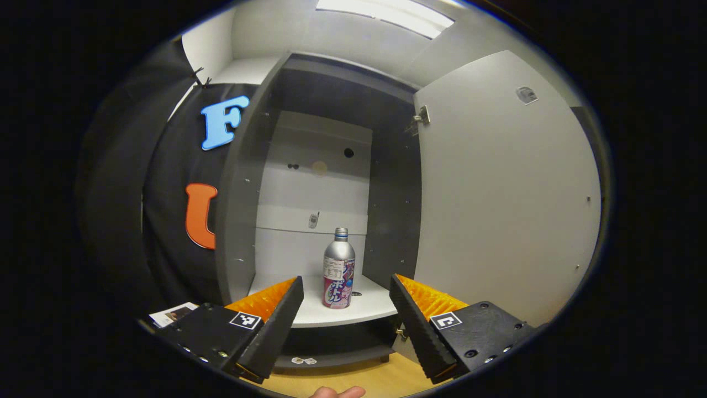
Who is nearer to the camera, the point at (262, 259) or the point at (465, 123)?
point at (465, 123)
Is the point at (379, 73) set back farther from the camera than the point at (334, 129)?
no
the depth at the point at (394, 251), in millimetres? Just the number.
408
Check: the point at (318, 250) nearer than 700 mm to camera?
yes
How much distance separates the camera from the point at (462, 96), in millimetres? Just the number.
241
